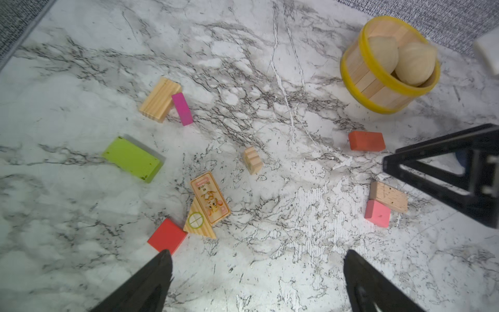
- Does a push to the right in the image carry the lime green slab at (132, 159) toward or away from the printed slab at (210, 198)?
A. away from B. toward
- B
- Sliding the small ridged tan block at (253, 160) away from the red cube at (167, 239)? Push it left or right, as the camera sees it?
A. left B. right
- B
